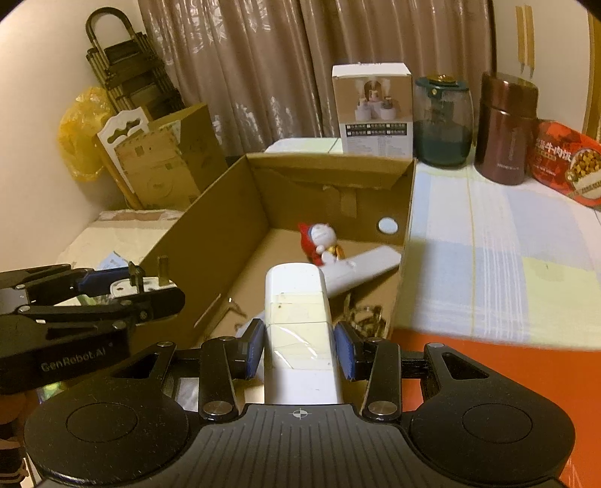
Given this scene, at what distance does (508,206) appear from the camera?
0.36m

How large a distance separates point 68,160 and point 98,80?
520mm

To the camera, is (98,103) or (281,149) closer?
(281,149)

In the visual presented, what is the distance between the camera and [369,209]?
12.97 inches

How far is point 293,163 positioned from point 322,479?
32.5 centimetres

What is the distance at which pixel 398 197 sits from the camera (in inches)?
11.89

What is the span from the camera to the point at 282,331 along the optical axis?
0.456 ft

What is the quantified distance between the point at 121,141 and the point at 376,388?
1.46m

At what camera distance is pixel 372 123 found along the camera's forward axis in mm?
436

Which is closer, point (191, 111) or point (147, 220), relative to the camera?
point (191, 111)

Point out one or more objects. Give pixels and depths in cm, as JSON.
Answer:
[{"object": "white oblong case", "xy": [297, 319], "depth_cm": 14.4}]

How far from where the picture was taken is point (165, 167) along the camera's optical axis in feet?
3.32

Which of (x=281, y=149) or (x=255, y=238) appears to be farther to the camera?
(x=281, y=149)

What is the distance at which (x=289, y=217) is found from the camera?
0.40m

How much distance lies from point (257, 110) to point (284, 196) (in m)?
1.39

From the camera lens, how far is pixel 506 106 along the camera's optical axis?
315mm

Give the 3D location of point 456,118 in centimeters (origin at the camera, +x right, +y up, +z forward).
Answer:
(27.5, 24.6, 38.8)

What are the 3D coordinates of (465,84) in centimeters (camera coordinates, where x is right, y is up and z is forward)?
(29.6, 31.0, 36.1)
